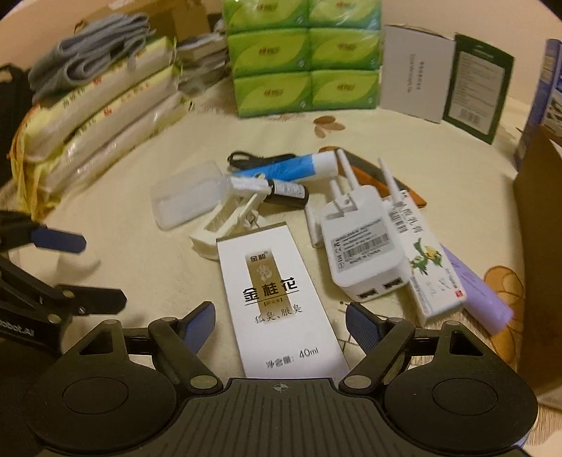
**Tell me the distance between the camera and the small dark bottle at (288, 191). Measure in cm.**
25.3 centimetres.

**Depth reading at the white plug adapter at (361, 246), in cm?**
18.5 centimetres.

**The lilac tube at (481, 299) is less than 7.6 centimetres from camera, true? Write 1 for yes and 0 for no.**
0

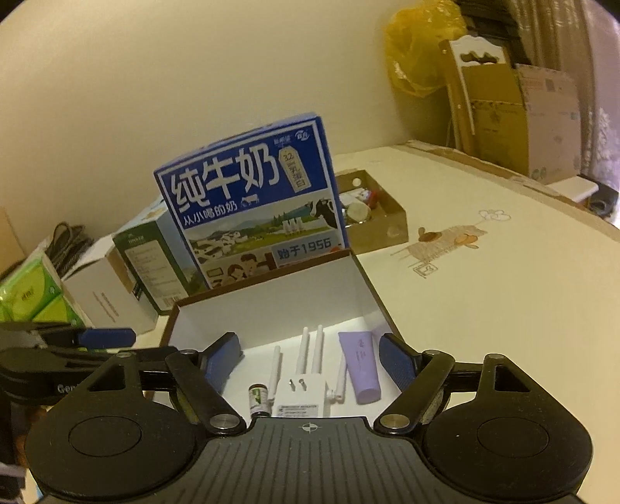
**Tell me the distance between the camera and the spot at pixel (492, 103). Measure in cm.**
67.9 centimetres.

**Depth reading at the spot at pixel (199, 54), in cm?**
82.4 centimetres.

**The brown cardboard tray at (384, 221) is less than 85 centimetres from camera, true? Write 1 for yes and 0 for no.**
1

